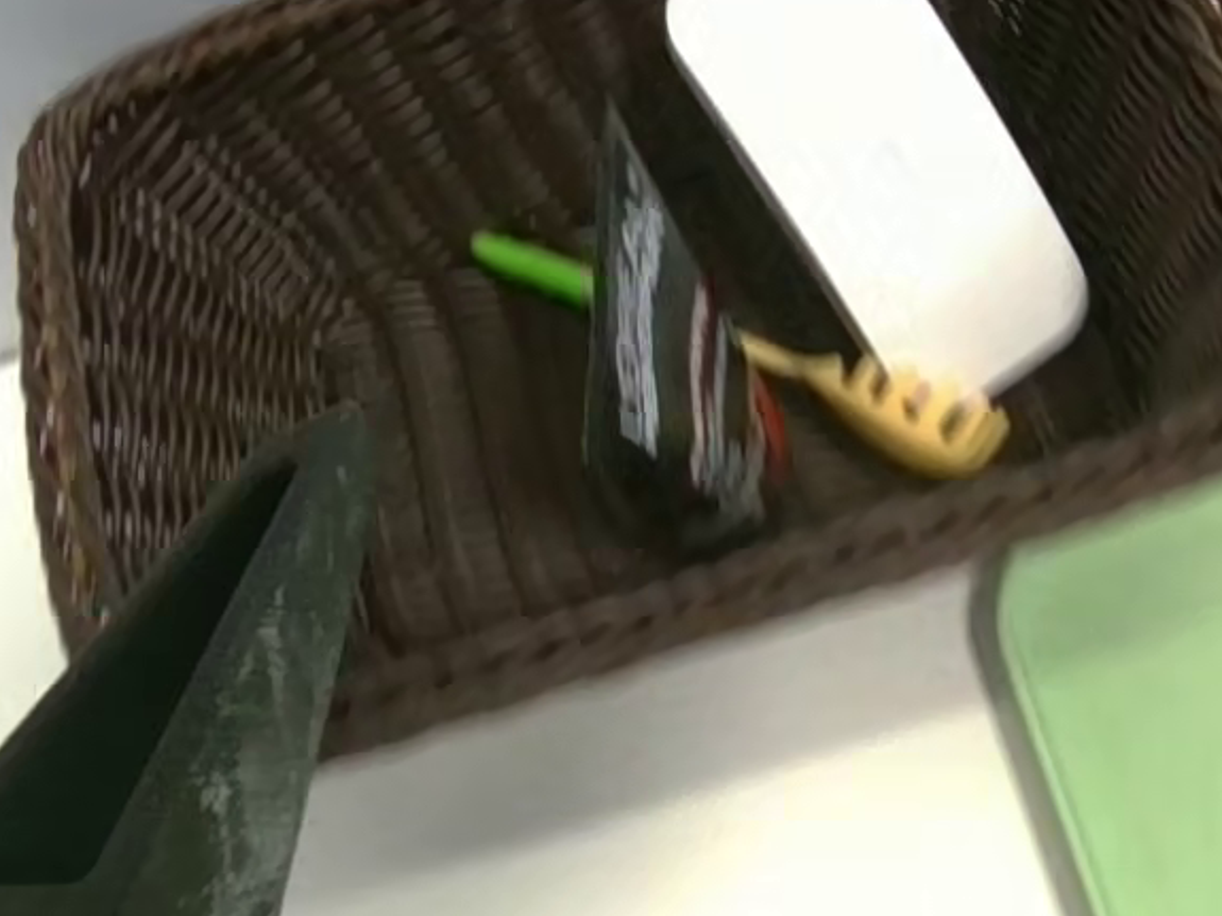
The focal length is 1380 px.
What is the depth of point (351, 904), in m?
0.38
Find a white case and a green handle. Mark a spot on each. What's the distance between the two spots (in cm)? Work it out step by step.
White case: pixel (817, 54), depth ~ 35.1 cm
Green handle: pixel (542, 270), depth ~ 41.8 cm
Offset in the image plane ~ 9.3 cm
Depth offset = 41.8 - 35.1 = 6.7 cm
Total distance = sqrt(offset in the image plane**2 + depth offset**2) = sqrt(9.3**2 + 6.7**2) = 11.5 cm
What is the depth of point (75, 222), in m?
0.35
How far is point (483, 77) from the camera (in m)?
0.38
